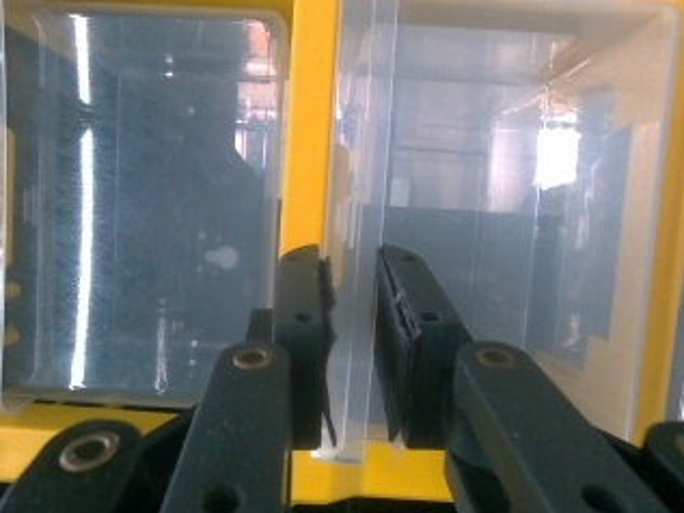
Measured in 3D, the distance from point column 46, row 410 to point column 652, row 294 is 16.5 cm.
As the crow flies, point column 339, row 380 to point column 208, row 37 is 9.8 cm.
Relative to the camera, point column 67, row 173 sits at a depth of 12.3 cm.
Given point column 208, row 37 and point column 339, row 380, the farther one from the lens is point column 208, row 37.
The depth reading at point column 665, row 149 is 12.6 cm.
